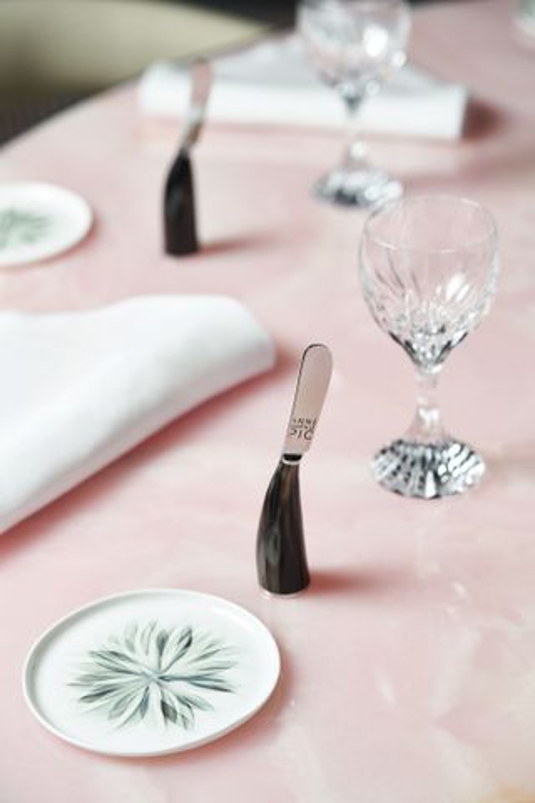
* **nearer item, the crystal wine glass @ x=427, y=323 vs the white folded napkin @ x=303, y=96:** crystal wine glass
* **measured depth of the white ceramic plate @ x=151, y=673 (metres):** 1.25
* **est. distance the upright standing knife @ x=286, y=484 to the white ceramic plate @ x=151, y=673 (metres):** 0.13
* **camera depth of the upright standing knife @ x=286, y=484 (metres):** 1.31
